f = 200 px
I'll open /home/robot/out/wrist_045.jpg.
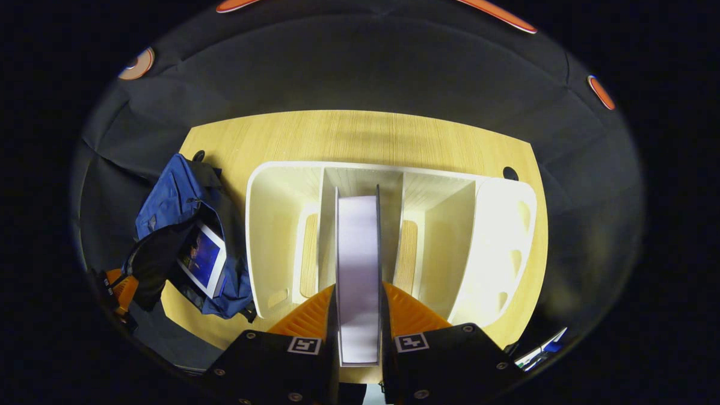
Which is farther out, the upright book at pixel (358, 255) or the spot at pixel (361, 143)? the spot at pixel (361, 143)
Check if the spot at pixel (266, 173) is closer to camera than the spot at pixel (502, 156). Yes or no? yes
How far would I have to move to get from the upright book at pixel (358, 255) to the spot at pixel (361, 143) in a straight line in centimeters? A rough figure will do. 31 cm
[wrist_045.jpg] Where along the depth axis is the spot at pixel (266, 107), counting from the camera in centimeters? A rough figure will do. 37 cm
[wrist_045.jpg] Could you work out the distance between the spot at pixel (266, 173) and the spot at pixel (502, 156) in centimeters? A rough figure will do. 50 cm
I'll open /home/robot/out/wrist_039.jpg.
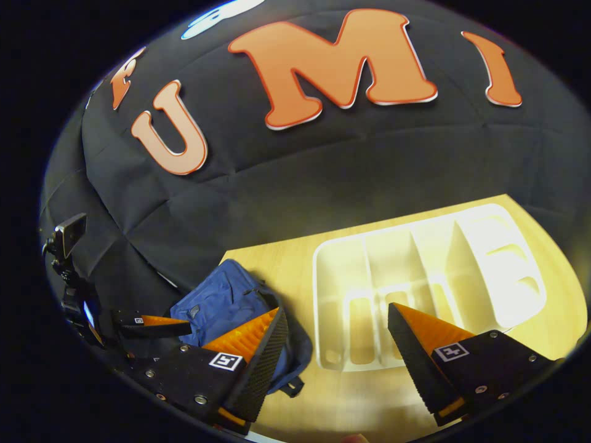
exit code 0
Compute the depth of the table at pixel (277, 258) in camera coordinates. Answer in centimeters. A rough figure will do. 61 cm
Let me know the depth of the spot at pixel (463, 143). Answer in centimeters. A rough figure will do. 29 cm
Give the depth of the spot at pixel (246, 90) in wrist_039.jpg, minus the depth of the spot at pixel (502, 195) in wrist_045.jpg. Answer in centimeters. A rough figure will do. 14 cm
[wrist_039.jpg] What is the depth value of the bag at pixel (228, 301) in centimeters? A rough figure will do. 41 cm
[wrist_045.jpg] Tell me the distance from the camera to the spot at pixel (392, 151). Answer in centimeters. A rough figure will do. 38 cm
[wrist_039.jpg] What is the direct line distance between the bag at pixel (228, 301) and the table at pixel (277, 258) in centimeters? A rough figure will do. 24 cm
